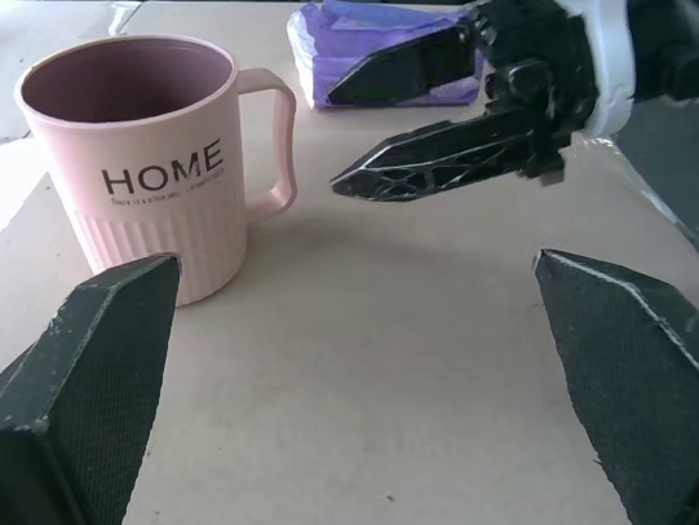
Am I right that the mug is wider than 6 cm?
Yes
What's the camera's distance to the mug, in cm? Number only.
17.2
